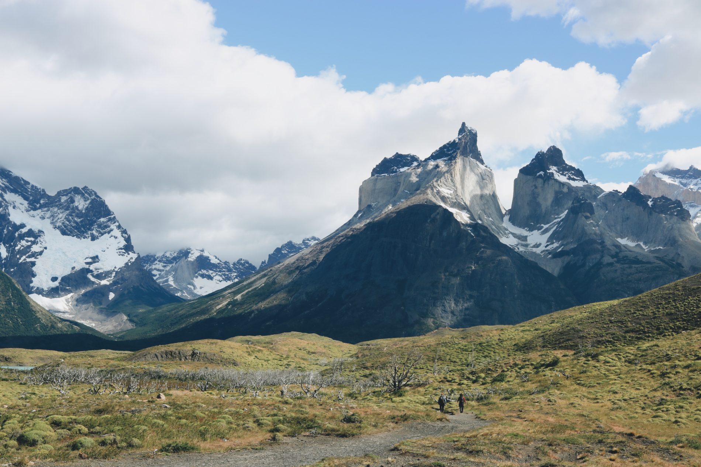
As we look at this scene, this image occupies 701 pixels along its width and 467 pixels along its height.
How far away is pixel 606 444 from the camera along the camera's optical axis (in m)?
36.4

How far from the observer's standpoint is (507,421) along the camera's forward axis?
47312 millimetres

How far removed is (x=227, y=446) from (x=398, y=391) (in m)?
41.6

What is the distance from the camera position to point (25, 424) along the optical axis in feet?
119

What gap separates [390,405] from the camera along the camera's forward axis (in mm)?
58438

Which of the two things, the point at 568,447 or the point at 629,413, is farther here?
the point at 629,413

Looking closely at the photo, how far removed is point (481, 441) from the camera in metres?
36.8

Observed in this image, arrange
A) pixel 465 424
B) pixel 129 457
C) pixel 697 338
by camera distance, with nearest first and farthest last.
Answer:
pixel 129 457 < pixel 465 424 < pixel 697 338

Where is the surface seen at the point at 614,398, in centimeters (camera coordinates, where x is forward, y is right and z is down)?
(5675, 3010, 1888)

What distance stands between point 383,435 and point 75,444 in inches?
904

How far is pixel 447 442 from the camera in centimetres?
3741

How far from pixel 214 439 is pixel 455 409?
30470mm

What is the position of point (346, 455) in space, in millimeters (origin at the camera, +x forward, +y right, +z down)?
(33844, -264, 15102)

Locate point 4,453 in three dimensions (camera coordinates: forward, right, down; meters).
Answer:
(29.55, -20.57, 13.07)

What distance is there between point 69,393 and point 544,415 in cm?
6100

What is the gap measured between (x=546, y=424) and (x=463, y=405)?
12129 mm

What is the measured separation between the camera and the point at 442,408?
55.0 metres

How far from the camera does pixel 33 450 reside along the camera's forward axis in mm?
30656

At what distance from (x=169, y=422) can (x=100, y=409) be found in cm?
781

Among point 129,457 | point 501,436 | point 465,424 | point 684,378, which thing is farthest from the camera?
point 684,378

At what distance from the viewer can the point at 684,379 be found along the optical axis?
58.3m

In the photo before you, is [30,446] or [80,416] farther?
[80,416]

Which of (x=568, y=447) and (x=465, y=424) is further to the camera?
(x=465, y=424)
